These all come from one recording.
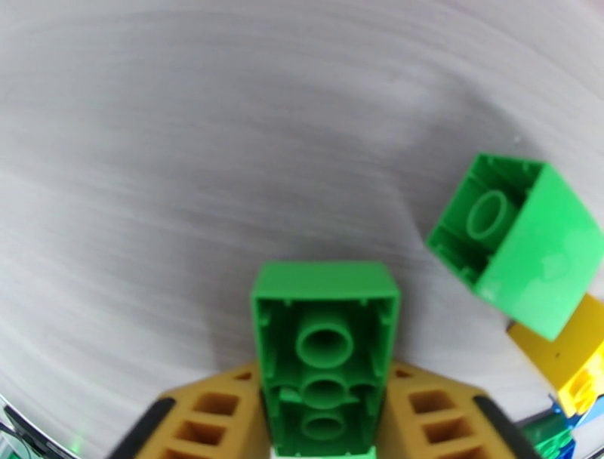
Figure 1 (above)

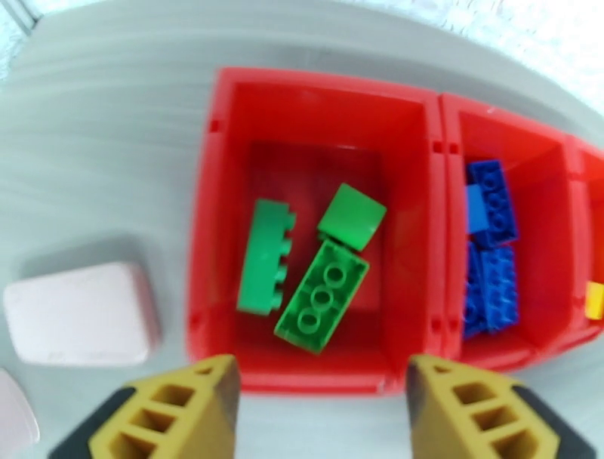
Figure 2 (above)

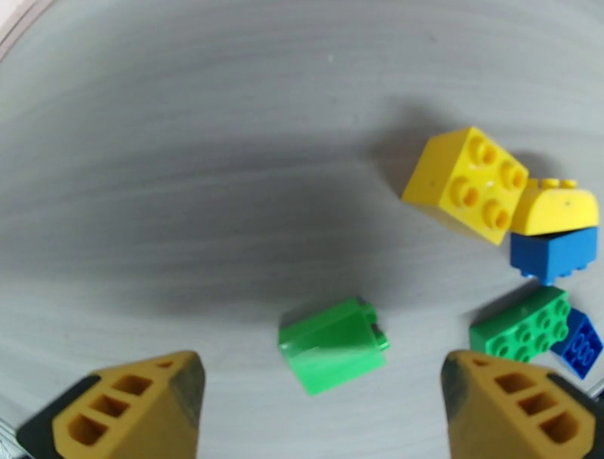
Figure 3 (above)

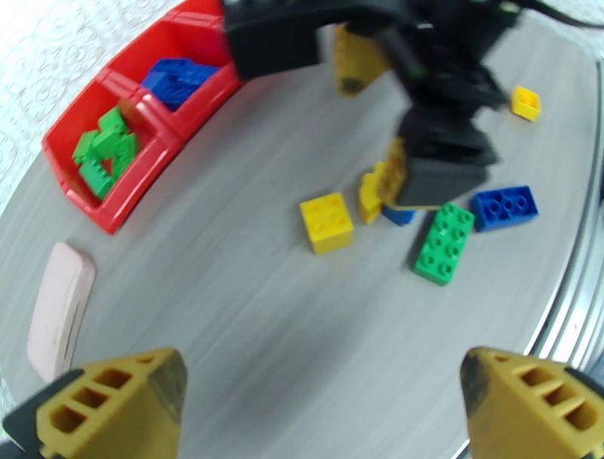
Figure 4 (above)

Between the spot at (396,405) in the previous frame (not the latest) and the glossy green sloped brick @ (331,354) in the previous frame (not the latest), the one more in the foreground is the glossy green sloped brick @ (331,354) in the previous frame (not the latest).
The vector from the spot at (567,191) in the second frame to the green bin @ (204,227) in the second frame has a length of 9.0 in.
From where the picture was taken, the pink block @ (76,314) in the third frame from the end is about 6.3 in away.
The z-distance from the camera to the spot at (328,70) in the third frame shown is 5.0 in.
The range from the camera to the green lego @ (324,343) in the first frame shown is 2.9 in.
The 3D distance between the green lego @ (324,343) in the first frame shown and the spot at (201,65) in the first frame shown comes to 3.1 in.
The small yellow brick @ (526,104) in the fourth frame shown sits 11.3 in from the camera.
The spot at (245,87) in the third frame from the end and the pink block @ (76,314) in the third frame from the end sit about 7.3 in from each other.
